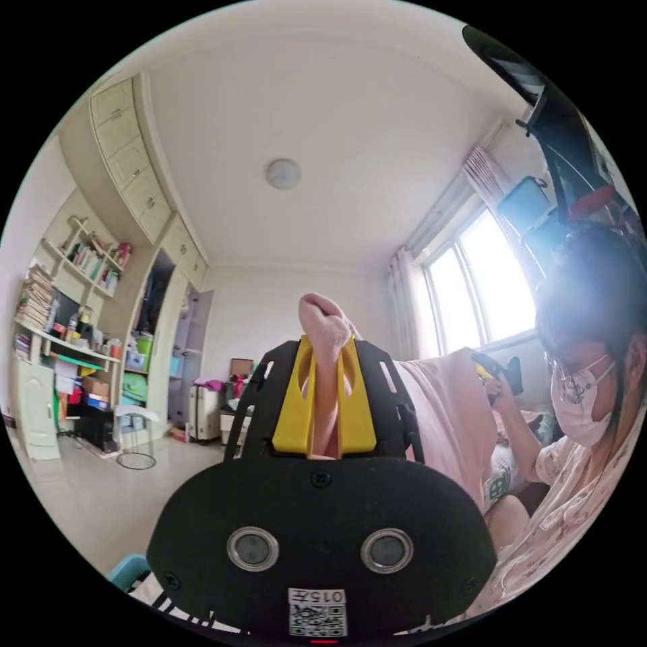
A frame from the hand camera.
What distance is the surface at (488, 298) from the camera at in feet? Answer in JSON.
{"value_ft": 4.9}
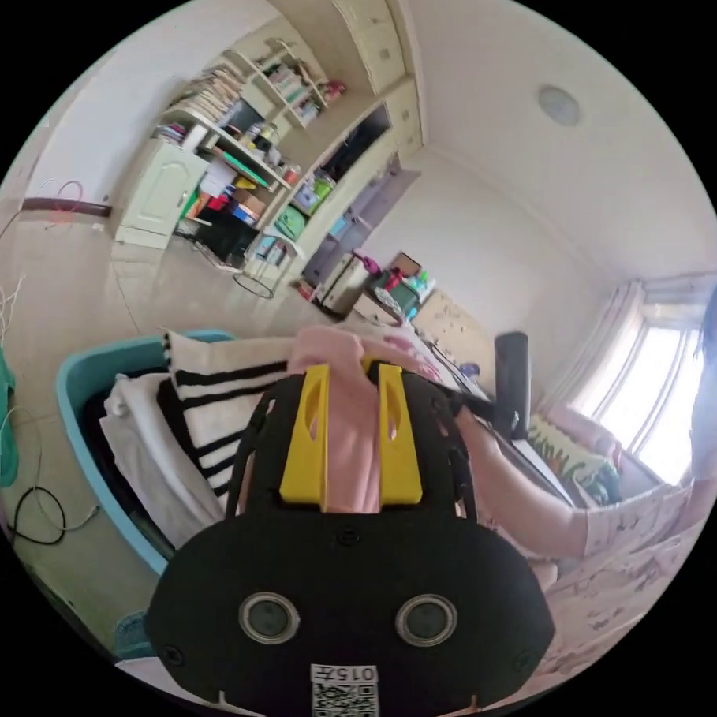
What distance is the surface at (322, 188) from the camera at in feet? Answer in JSON.
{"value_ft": 5.4}
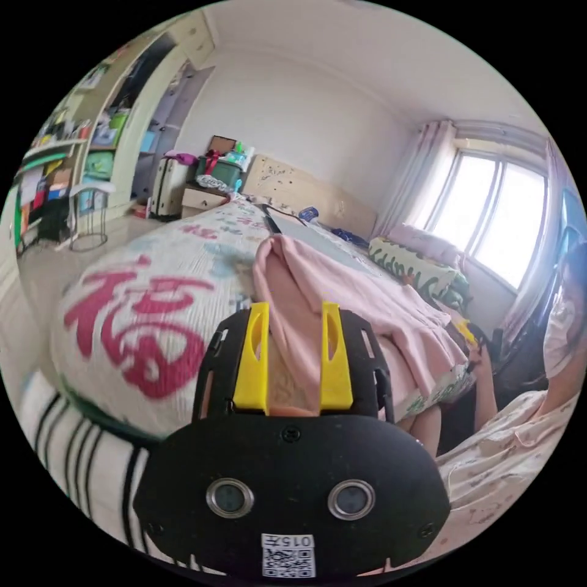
What distance is the surface at (304, 194) from the camera at in feet? Answer in JSON.
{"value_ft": 6.1}
